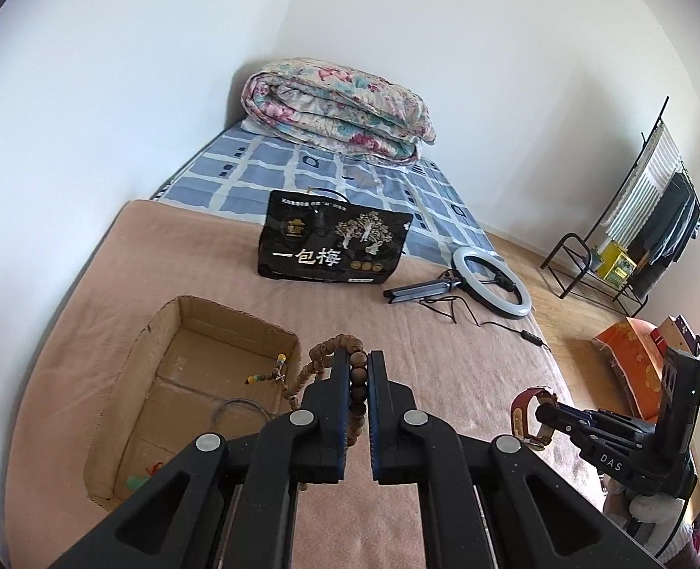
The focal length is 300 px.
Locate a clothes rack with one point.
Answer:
(648, 228)

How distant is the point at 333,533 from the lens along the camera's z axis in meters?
0.237

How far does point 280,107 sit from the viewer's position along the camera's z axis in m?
0.905

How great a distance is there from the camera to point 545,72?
3.734 ft

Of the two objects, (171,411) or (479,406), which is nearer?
(171,411)

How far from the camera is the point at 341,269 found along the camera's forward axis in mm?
504

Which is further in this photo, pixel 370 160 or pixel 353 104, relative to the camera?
pixel 370 160

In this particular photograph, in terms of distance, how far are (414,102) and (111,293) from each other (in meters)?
1.080

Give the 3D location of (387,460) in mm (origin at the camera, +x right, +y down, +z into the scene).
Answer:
(9, 43, 64)

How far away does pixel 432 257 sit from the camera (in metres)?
0.736

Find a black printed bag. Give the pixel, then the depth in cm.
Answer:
(333, 250), 48.3 cm

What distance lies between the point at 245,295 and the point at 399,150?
91.4 centimetres

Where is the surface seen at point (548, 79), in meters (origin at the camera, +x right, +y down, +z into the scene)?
(1.166, -1.210, 1.165)

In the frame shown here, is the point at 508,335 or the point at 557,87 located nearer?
the point at 508,335

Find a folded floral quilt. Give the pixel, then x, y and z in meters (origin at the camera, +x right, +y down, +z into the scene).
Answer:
(341,109), at (-0.034, -0.629, 0.952)

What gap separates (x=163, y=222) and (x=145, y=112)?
0.225m

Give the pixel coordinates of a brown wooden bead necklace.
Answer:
[324, 355]

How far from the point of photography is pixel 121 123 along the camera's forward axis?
337mm

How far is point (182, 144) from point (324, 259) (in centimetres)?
53.6

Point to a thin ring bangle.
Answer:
[238,416]

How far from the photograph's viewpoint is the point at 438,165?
62.84 inches

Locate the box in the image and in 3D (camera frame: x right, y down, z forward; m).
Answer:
[117,395], at (-0.228, 0.109, 0.213)

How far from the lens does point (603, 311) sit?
6.157ft
